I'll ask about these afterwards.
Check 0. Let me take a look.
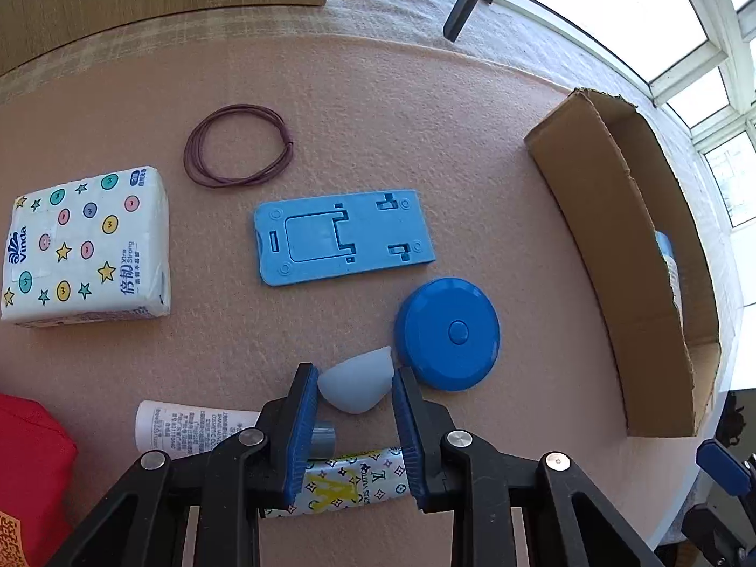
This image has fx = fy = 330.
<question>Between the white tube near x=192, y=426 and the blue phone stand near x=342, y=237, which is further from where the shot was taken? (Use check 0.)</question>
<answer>The blue phone stand</answer>
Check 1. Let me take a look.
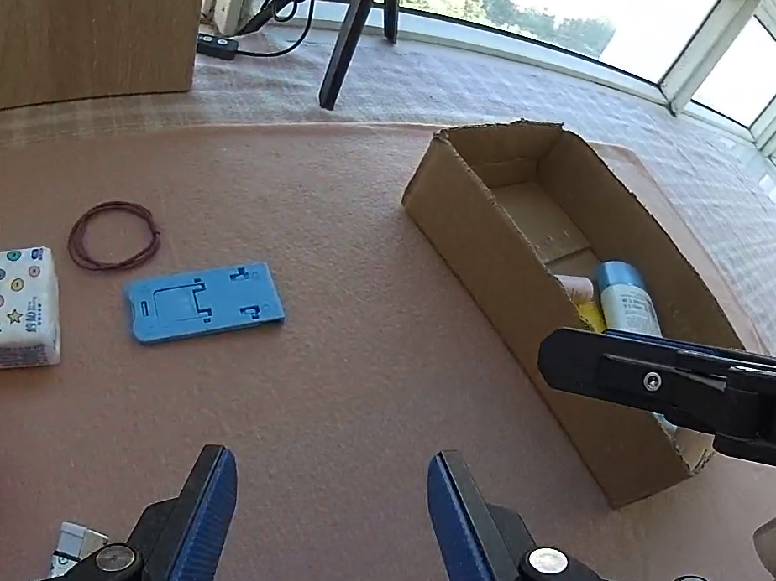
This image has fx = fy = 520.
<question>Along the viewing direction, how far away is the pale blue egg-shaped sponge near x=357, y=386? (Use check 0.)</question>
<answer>12.1 cm</answer>
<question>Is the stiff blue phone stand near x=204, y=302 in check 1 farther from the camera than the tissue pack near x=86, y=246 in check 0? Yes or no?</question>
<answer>Yes</answer>
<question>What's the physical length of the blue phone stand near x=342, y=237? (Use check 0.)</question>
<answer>7.7 cm</answer>
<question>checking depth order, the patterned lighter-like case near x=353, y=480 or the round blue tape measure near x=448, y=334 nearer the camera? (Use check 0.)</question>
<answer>The patterned lighter-like case</answer>
